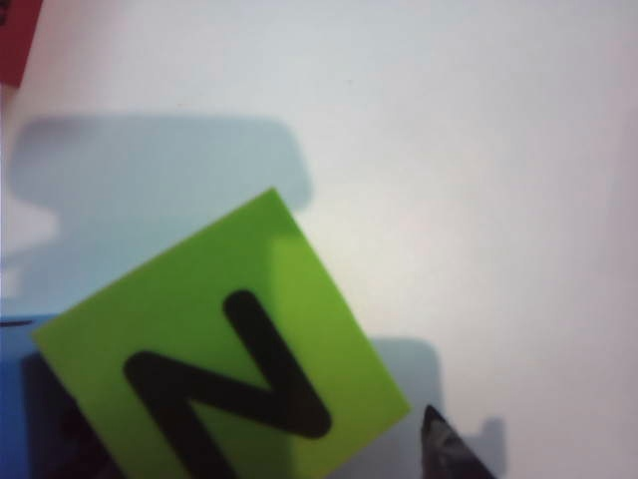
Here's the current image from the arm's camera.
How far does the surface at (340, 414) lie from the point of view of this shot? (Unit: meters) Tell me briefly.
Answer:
Maybe 0.082 m.
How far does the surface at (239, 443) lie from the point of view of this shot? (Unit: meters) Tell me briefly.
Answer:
Maybe 0.080 m.
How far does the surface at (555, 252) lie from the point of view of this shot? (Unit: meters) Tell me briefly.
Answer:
Maybe 0.136 m.
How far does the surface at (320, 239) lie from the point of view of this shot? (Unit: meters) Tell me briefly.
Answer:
Maybe 0.134 m.
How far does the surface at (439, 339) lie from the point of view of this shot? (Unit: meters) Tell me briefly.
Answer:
Maybe 0.136 m.
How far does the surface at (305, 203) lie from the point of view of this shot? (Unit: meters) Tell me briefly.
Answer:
Maybe 0.133 m.
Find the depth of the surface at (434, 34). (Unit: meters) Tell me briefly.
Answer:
I'd estimate 0.132 m.
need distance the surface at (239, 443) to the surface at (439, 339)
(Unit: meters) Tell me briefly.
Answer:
Somewhere around 0.075 m.
